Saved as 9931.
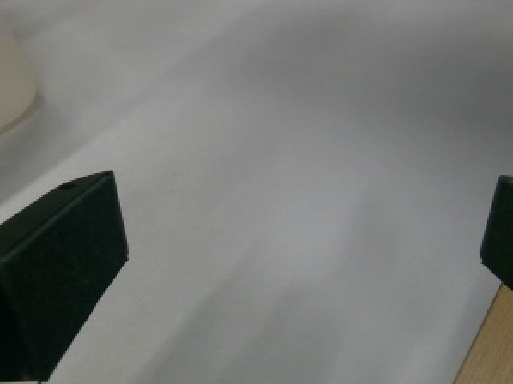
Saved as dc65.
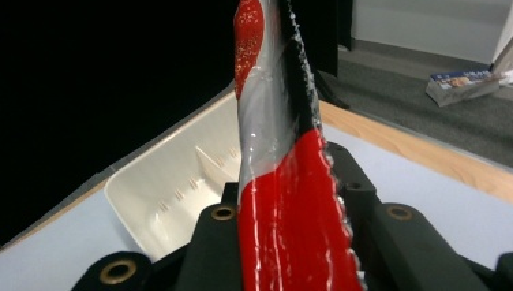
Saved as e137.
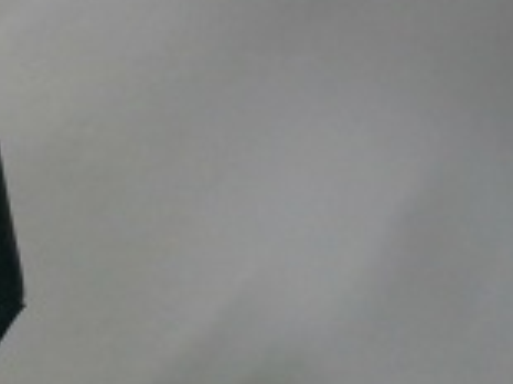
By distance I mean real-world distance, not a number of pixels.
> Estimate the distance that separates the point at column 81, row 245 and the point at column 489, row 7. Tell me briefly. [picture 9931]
Close to 28.3 cm.
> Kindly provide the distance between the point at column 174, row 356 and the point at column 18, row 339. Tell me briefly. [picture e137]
Straight line: 3.1 cm.
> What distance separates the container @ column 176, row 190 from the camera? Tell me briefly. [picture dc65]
Maybe 41.4 cm.
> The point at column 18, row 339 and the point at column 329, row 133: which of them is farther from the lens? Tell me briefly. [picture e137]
The point at column 329, row 133, by depth.
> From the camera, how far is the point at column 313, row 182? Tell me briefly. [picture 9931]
Close to 16.5 cm.
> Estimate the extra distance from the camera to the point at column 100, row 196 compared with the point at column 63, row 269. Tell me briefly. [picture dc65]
Approximately 8.4 cm.
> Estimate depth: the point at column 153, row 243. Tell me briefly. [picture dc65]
Depth: 36.4 cm.
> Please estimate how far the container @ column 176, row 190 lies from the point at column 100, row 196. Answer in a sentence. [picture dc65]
They're about 14.0 cm apart.
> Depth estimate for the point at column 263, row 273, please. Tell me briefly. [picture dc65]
Roughly 6.0 cm.
